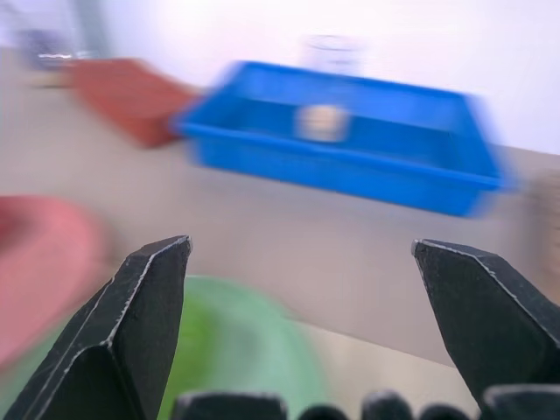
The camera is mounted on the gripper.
1. How far off is the spot at (453, 268) from the mint plate at (245, 349)?
Roughly 18.2 cm
2. Checking: how far is the mint plate at (245, 349) from my camera right now?
Roughly 23.3 cm
3. Depth of the spot at (453, 268) from the viewer?
Roughly 8.3 cm
4. how far away is the spot at (87, 106) from the camera in this shot
Roughly 52.7 cm
